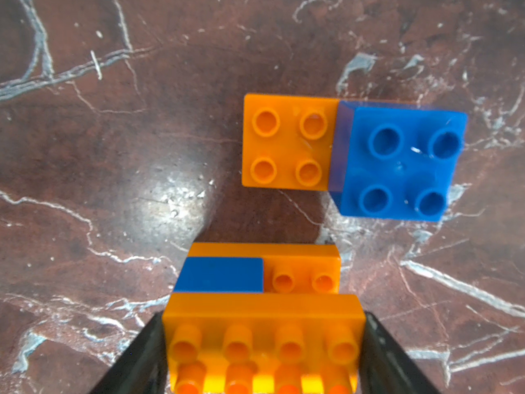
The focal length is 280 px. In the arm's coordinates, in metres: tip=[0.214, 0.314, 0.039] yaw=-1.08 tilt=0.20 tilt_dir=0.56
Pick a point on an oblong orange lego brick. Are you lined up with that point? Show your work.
Oblong orange lego brick: pixel (302, 266)
Going straight down, the gripper lands at: (263, 325)
Error right in the picture: about 0.015 m
Error up in the picture: about 0.009 m
Picture right, in the arm's axes = (cos(yaw), sin(yaw)) = (cos(-1.08), sin(-1.08)) = (0.471, -0.882)
Picture up, in the arm's axes = (-sin(yaw), cos(yaw)) = (0.882, 0.471)
Move = error right * picture right + error up * picture up = 0.015 * (0.471, -0.882) + 0.009 * (0.882, 0.471) = (0.015, -0.009) m
New position = tip + move = (0.214, 0.314) + (0.015, -0.009) = (0.229, 0.305) m
Distance to move = sqrt(0.015^2 + (-0.009)^2) = 0.017 m
Lined up (within 0.02 m)? 0.017 < 0.02, so yes
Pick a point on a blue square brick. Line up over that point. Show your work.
Blue square brick: pixel (397, 145)
Going straight down, the gripper lands at: (263, 325)
Error right in the picture: about 0.036 m
Error up in the picture: about 0.060 m
Picture right, in the arm's axes = (cos(yaw), sin(yaw)) = (cos(-1.08), sin(-1.08)) = (0.471, -0.882)
Picture up, in the arm's axes = (-sin(yaw), cos(yaw)) = (0.882, 0.471)
Move = error right * picture right + error up * picture up = 0.036 * (0.471, -0.882) + 0.060 * (0.882, 0.471) = (0.070, -0.003) m
New position = tip + move = (0.214, 0.314) + (0.070, -0.003) = (0.284, 0.311) m
Distance to move = sqrt(0.070^2 + (-0.003)^2) = 0.070 m
Lined up to begin with (within 0.02 m)? 0.070 >= 0.02, so no
